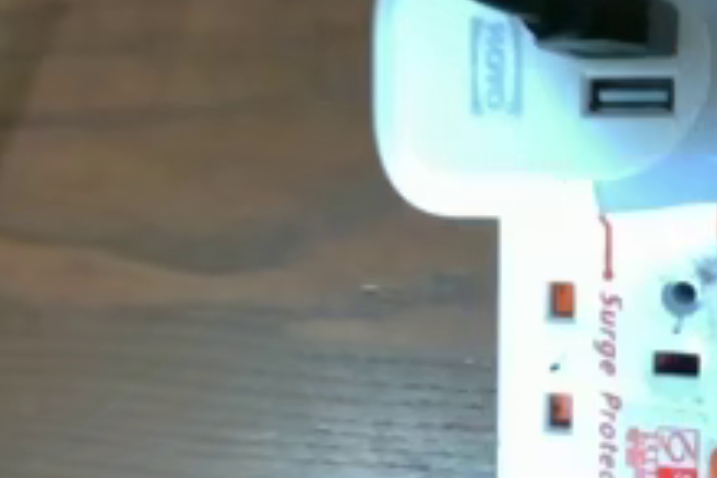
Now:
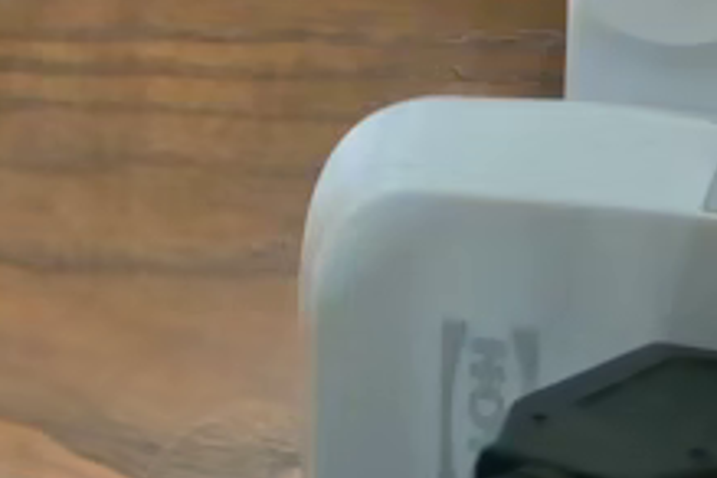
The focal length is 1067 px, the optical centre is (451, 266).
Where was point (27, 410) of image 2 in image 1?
[86, 235]
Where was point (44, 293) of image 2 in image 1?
[102, 143]
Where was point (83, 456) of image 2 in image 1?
[135, 262]
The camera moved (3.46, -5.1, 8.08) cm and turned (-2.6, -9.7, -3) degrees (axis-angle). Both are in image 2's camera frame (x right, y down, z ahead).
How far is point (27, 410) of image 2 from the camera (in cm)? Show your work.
Same point in image 1: (86, 235)
Lens distortion: small
Corrected for the turn = (86, 235) rotated by (2.6, 9.7, 3) degrees = (281, 175)
Shift in x = 281 − 27 = 254 px
Pixels from centre = 281 − 451 = -170 px
Depth = (focal length × move right − pixels from centre × move ahead) ÷ shift = (1067 × 3.46 − (-170) × 8.08) ÷ 254 = (3691.82 − (-1373.6)) ÷ 254 = 5065.42 ÷ 254 = 19.9 cm
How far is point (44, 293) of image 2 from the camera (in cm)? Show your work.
Same point in image 1: (102, 143)
Lens distortion: small
Corrected for the turn = (102, 143) rotated by (2.6, 9.7, 3) degrees = (299, 86)
Shift in x = 299 − 44 = 255 px
Pixels from centre = 299 − 451 = -152 px
Depth = (focal length × move right − pixels from centre × move ahead) ÷ shift = (1067 × 3.46 − (-152) × 8.08) ÷ 255 = (3691.82 − (-1228.16)) ÷ 255 = 4919.98 ÷ 255 = 19.3 cm
